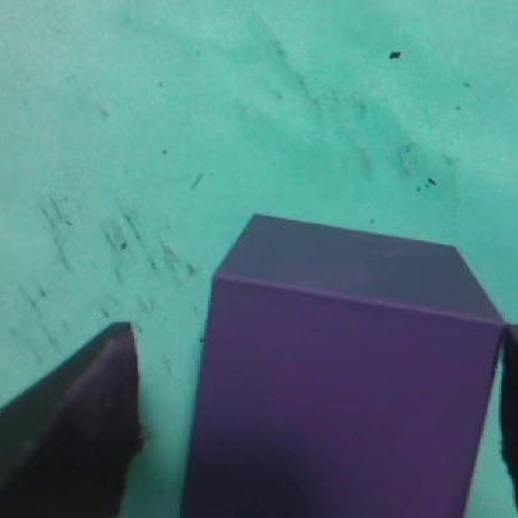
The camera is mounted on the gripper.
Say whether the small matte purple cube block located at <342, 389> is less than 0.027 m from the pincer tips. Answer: yes
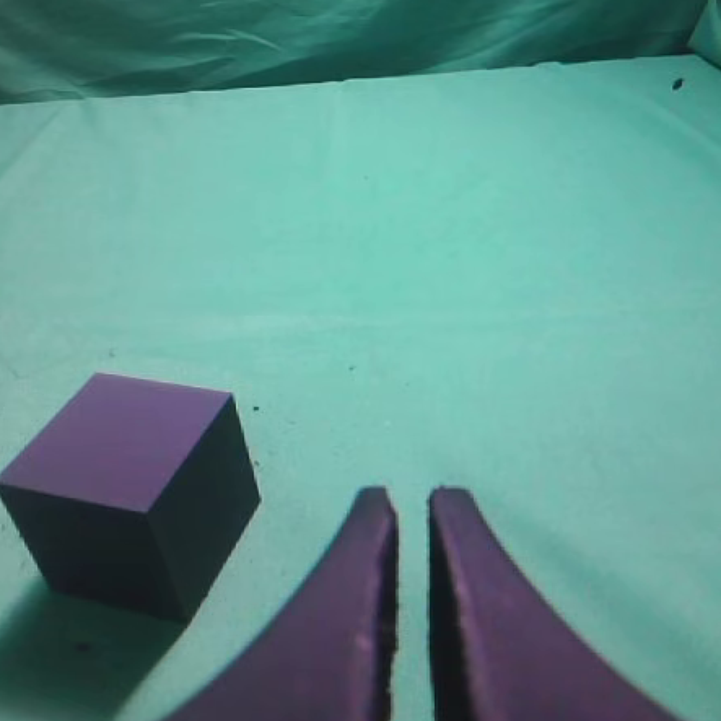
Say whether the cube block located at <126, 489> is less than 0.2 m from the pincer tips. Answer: yes
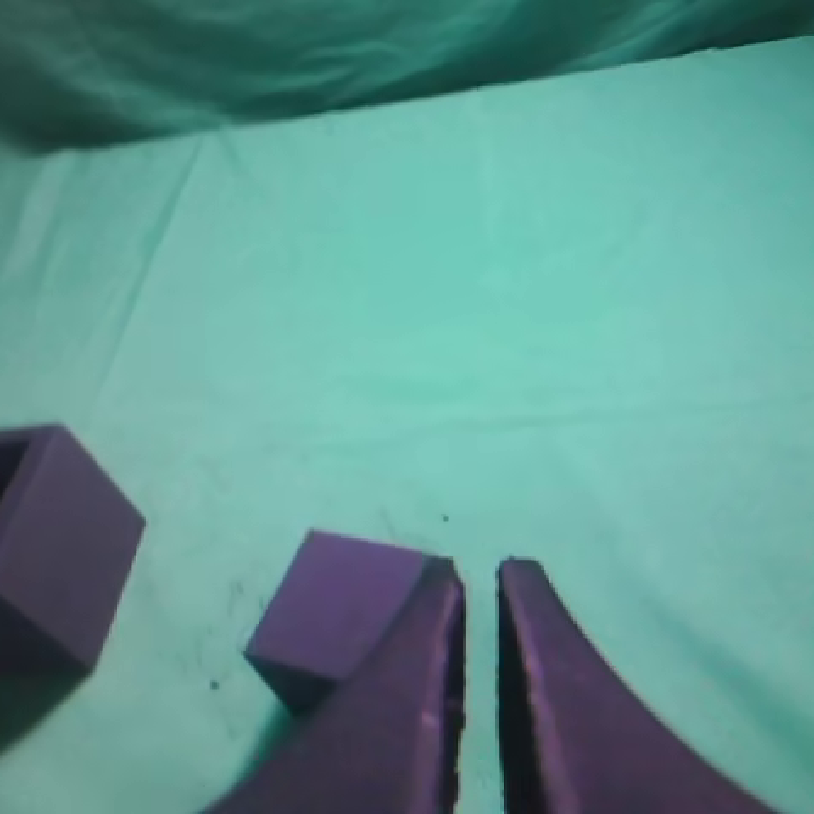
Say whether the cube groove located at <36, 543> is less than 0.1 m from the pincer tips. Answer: no
